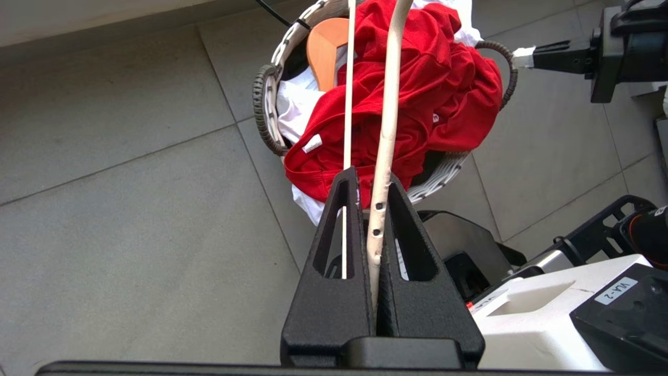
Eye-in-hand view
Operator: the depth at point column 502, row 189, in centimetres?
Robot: roughly 105.4 cm
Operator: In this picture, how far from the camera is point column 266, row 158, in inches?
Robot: roughly 32.6 in
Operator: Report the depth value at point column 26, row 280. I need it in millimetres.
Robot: roughly 678 mm
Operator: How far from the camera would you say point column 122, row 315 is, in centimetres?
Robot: roughly 73.5 cm
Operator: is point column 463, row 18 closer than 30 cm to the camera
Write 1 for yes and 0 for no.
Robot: 0
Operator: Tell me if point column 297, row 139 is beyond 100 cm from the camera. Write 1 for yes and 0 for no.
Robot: 0
